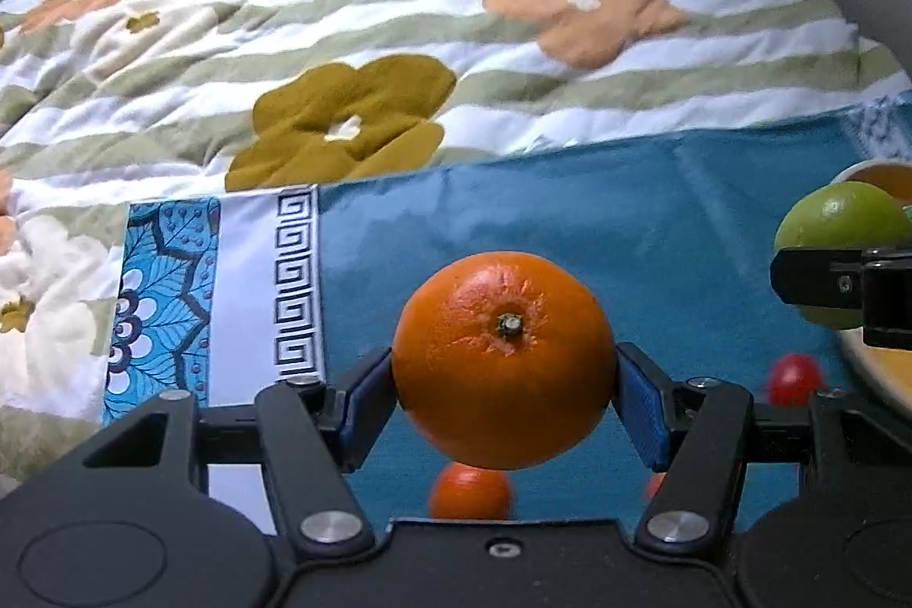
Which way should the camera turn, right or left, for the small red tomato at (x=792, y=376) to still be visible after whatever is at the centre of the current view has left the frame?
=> right
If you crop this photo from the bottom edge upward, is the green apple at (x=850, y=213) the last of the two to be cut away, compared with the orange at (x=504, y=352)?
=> yes
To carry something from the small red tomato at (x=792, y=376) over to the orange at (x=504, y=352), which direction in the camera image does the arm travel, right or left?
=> left
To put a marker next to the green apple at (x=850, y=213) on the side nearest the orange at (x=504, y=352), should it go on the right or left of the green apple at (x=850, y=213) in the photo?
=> left
